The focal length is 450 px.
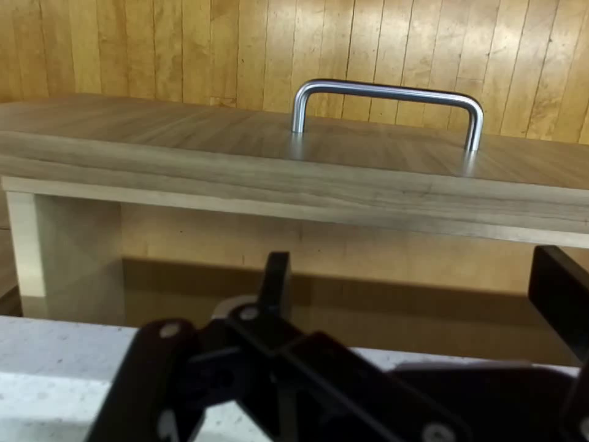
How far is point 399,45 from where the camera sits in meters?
0.92

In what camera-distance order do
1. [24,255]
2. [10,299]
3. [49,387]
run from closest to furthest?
1. [49,387]
2. [24,255]
3. [10,299]

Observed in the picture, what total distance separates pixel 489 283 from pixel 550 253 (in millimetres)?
176

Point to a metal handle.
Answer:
(388, 91)

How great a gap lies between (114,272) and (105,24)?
0.82m

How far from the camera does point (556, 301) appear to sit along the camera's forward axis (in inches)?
5.45

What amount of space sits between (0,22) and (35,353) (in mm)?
1051

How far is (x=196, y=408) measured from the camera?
0.373 feet

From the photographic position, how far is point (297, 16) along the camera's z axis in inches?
36.23

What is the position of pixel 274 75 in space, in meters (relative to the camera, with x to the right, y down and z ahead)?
(-0.041, -0.308, 0.960)

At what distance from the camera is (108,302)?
0.31 metres

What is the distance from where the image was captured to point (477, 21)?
891mm

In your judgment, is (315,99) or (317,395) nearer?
(317,395)

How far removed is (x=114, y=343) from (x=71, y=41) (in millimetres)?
975

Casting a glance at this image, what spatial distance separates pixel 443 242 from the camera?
302 mm

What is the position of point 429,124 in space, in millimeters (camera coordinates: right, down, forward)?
(294, -210, 965)

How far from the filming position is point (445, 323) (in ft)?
1.05
